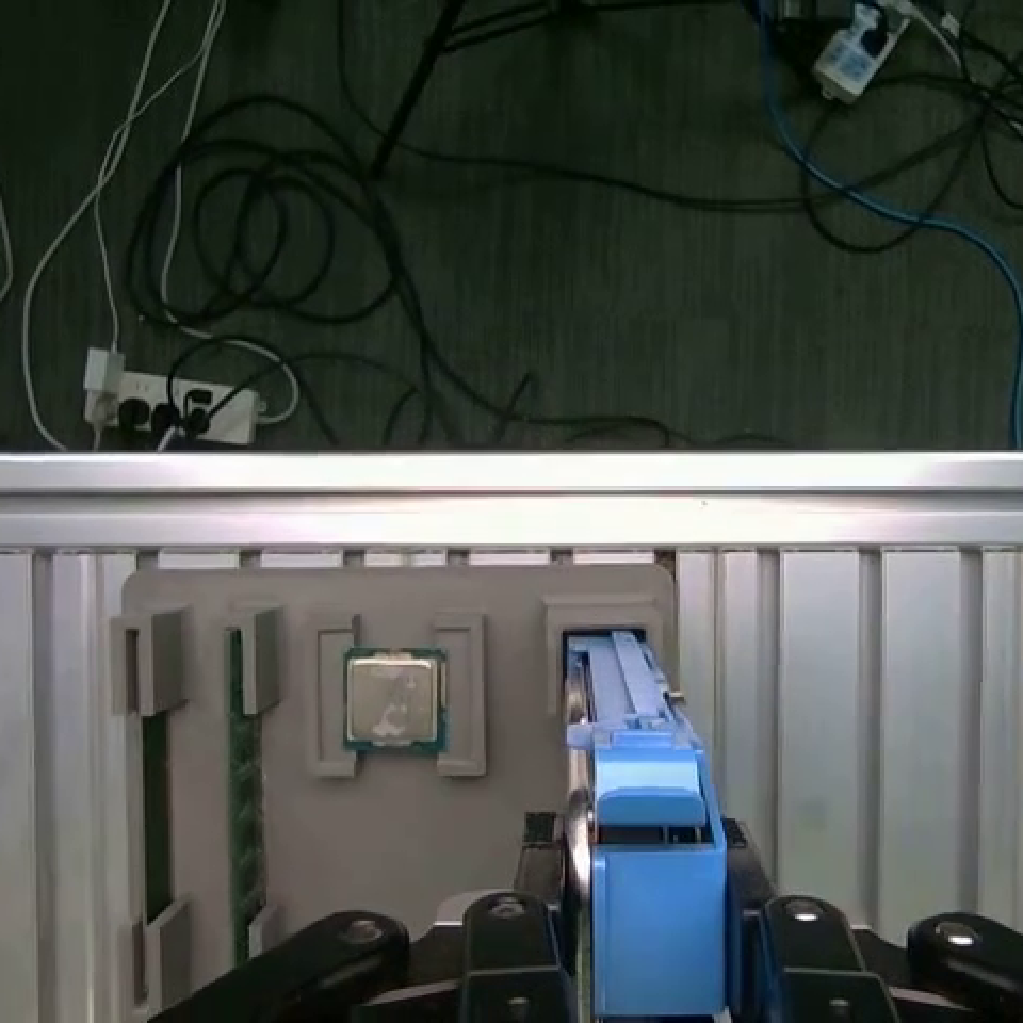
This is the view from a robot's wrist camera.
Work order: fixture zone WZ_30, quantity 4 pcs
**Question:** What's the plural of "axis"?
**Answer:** Axes

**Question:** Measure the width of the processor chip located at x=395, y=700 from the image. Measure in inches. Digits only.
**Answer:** 1.4

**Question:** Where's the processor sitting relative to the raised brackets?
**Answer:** It sits between two raised brackets on the grey plate.

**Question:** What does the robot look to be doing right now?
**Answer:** It seems to be putting a blue part into a holder or taking it out.

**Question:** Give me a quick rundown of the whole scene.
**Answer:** A black gripper holds a blue plastic part over a grey fixture plate on a ribbed metal table. The plate also holds a square processor chip and two narrow green circuit boards in slotted holders. Beyond the table edge is a dark floor with loose cables and white power strips.

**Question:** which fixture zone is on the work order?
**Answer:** WZ_30

